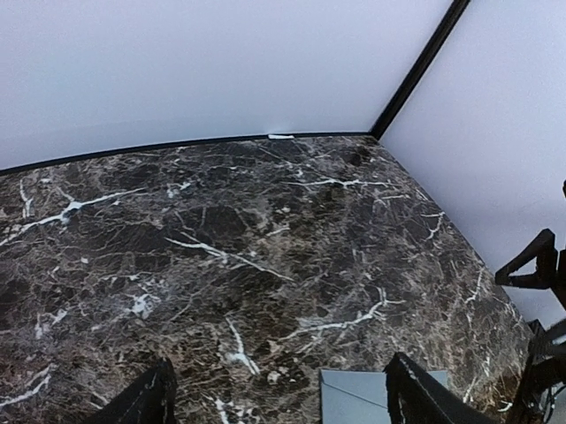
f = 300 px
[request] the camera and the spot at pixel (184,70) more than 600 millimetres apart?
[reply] no
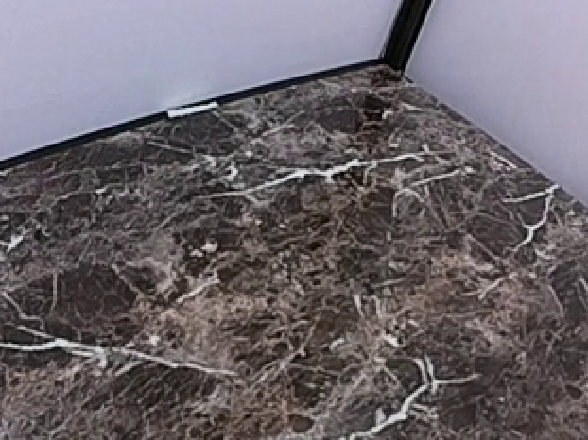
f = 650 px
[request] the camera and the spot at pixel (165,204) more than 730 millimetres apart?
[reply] no
